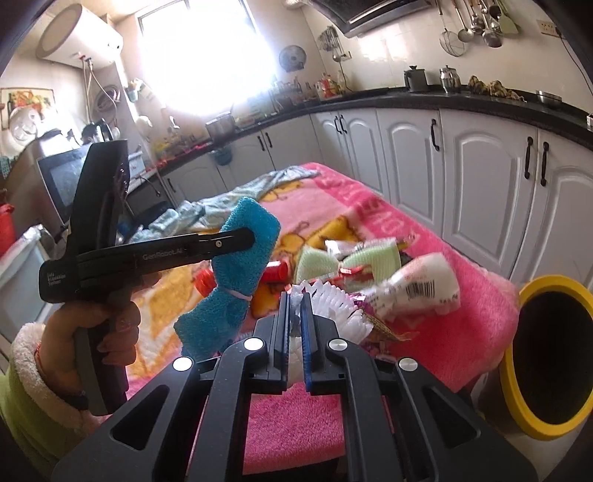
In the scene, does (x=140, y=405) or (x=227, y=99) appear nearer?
(x=140, y=405)

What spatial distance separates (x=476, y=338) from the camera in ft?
0.544

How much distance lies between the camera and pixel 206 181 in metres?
1.607

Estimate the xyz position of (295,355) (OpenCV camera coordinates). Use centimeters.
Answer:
(0.0, 7.1, 13.3)

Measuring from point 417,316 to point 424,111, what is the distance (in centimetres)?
81.7

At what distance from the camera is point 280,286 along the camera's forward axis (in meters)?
0.335

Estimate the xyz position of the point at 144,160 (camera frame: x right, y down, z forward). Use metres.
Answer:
(-1.163, -0.640, 1.392)

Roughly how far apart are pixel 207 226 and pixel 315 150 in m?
1.452

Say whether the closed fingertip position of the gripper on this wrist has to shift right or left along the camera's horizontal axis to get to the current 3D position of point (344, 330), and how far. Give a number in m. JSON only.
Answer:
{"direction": "right", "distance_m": 0.030}

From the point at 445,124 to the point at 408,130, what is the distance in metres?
0.220

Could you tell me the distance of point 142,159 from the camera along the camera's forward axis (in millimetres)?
1297

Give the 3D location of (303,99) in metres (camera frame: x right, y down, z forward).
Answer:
(0.084, -1.416, 1.923)

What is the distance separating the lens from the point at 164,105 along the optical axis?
159.3 centimetres

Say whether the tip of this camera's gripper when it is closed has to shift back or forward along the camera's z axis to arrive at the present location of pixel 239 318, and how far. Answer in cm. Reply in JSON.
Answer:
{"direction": "forward", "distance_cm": 5.7}

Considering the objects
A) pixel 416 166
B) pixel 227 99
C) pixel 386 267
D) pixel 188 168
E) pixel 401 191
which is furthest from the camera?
pixel 227 99

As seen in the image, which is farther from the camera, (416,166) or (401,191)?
(401,191)

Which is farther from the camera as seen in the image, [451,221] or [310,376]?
[451,221]

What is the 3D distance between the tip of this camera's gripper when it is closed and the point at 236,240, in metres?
0.083

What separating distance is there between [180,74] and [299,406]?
247.5 centimetres

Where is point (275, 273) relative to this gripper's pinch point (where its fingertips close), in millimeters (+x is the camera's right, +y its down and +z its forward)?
(-29, 7, 204)

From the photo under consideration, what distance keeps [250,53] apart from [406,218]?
7.565ft

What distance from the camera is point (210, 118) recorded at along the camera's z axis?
5.900ft

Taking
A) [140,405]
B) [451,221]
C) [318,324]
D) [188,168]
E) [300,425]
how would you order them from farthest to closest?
[188,168] → [451,221] → [300,425] → [318,324] → [140,405]

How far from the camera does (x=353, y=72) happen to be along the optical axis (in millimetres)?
1579

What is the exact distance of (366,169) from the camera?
4.300ft

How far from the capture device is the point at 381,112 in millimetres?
901

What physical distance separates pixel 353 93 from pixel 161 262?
1.519 metres
